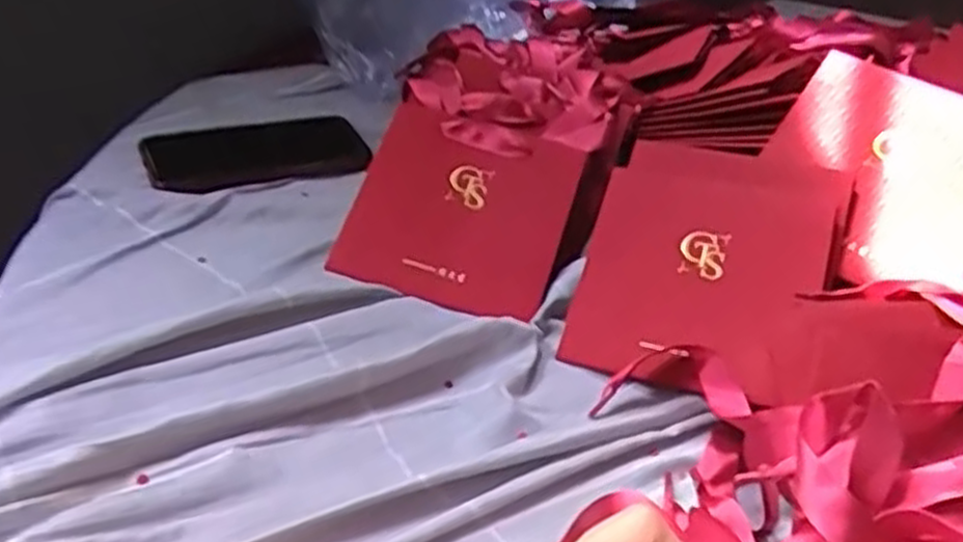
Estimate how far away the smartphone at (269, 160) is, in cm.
63.0
